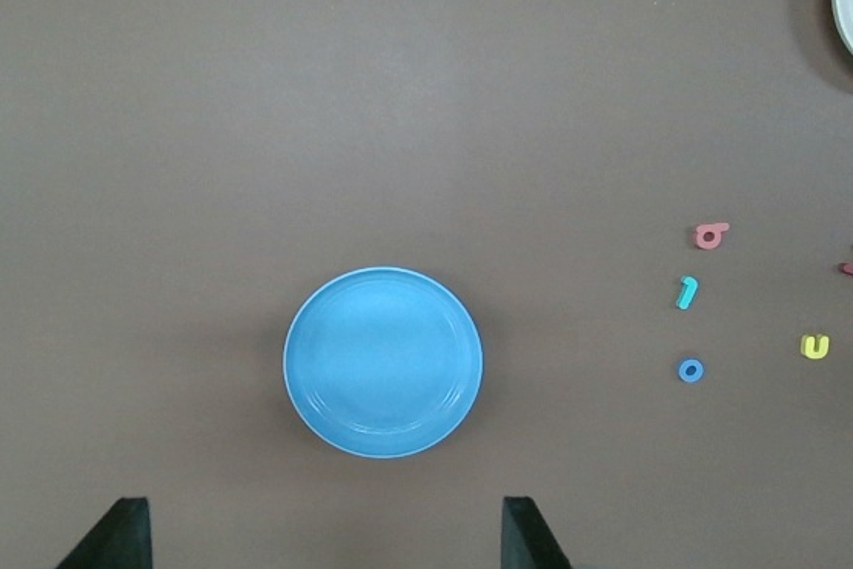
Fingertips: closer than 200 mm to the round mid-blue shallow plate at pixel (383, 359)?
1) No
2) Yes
1)
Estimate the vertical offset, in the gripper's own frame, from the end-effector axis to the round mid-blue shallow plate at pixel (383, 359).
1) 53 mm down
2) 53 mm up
1)
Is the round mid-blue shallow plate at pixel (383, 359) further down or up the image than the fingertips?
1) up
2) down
1)
